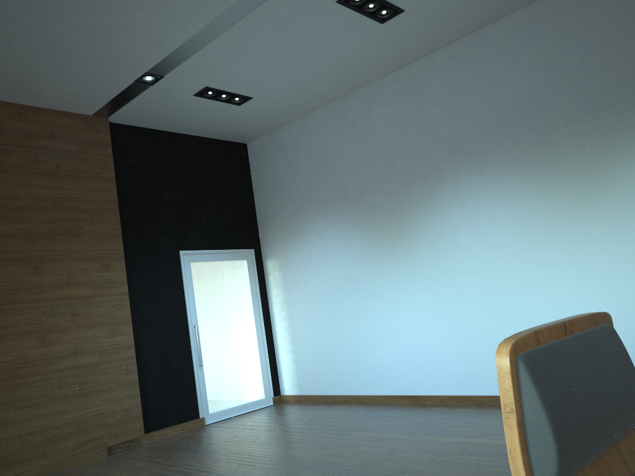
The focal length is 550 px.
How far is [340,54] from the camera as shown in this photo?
557 cm

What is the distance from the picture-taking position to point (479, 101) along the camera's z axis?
18.0ft

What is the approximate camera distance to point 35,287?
546 cm

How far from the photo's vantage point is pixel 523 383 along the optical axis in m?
0.71

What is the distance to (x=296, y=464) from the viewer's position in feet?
14.4

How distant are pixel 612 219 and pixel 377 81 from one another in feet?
9.81

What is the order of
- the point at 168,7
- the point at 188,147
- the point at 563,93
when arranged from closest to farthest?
the point at 168,7 → the point at 563,93 → the point at 188,147

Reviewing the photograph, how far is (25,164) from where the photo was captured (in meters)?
5.58

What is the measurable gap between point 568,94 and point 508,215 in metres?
1.20

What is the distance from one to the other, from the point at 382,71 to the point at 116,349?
13.9 feet

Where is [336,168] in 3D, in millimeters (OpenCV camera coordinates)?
(234, -1178, 6801)

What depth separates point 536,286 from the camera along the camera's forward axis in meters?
5.17

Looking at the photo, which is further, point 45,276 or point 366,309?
point 366,309

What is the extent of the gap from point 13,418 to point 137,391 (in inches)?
49.2

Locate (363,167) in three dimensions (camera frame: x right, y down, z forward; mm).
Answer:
(548, -1135, 6512)

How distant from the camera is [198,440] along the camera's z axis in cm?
583

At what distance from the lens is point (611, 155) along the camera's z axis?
469 cm

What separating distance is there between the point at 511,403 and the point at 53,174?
19.7ft

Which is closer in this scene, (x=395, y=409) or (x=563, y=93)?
(x=563, y=93)

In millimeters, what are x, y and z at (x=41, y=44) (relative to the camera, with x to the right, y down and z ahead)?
(-2311, -1832, 4606)

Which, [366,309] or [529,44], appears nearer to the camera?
[529,44]

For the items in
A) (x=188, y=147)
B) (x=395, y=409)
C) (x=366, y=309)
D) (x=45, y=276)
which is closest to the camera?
(x=45, y=276)

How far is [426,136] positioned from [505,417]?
552 centimetres
